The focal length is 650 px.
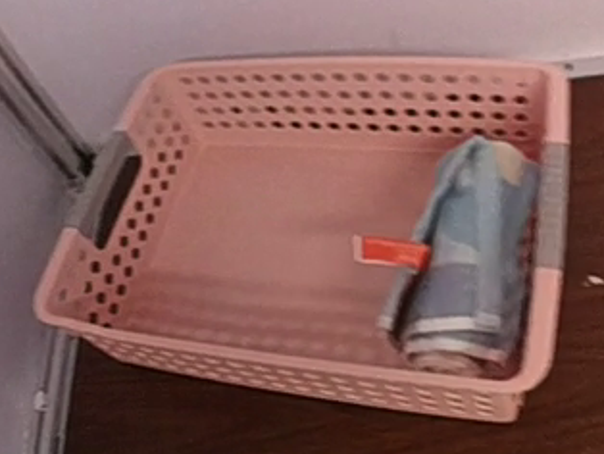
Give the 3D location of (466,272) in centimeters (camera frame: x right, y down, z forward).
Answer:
(8.6, 2.4, 33.2)

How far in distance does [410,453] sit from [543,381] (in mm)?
86

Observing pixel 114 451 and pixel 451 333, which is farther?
pixel 114 451

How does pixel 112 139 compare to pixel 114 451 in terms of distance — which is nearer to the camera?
pixel 114 451

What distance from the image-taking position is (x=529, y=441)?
1.069 feet

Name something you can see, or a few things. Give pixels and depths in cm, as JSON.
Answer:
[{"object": "pink basket", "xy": [318, 77], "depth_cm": 42.8}]

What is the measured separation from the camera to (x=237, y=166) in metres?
0.494

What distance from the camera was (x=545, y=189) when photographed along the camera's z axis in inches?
12.39

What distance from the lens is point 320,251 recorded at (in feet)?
1.411

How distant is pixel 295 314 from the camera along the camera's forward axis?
1.339 ft

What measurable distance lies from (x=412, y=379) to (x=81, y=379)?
0.261 m

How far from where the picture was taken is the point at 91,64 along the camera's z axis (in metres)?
0.511

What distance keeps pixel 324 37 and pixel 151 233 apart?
0.646 ft

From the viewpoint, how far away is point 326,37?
1.589 ft

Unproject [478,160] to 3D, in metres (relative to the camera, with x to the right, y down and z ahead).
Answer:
(0.102, -0.039, 0.364)

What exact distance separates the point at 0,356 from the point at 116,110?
232 mm

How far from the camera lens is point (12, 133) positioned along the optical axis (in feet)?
1.723

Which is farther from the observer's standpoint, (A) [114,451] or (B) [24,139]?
(B) [24,139]
